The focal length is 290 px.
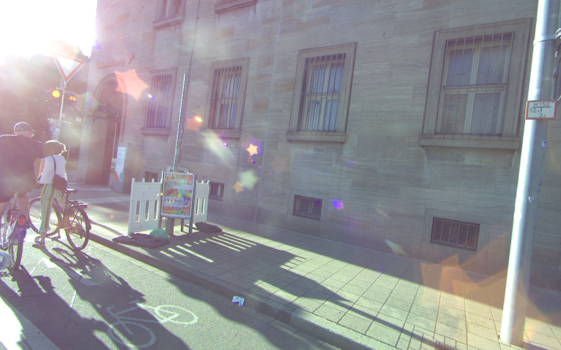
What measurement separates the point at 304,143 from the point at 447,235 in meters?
3.92

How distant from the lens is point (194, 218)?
5.99 m

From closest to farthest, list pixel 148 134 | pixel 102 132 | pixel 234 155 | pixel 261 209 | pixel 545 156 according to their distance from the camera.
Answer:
pixel 545 156
pixel 261 209
pixel 234 155
pixel 148 134
pixel 102 132

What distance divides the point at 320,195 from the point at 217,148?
12.8 feet

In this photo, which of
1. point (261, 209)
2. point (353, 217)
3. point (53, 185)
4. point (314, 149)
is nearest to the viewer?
point (53, 185)

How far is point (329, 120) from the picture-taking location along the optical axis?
7746 mm

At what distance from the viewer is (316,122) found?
7882 millimetres

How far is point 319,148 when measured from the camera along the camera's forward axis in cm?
747

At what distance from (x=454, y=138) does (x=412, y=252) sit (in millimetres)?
2431

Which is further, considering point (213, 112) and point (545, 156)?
point (213, 112)

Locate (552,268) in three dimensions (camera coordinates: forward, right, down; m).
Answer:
(5.06, 4.75, 1.44)

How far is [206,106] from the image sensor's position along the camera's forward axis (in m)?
9.62

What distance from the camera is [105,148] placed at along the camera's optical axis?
47.3 feet

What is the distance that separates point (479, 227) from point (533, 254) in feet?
9.56

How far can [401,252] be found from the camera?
6.30 meters

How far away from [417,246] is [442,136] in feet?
7.46

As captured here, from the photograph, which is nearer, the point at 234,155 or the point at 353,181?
the point at 353,181

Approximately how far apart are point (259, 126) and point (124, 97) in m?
7.29

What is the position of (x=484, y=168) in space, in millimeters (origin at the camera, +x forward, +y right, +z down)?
(5642, 3962, -277)

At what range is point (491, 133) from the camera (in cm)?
566

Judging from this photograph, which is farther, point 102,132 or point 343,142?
point 102,132

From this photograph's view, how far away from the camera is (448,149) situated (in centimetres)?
591

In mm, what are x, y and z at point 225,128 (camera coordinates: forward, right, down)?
(9155, -1778, -1663)
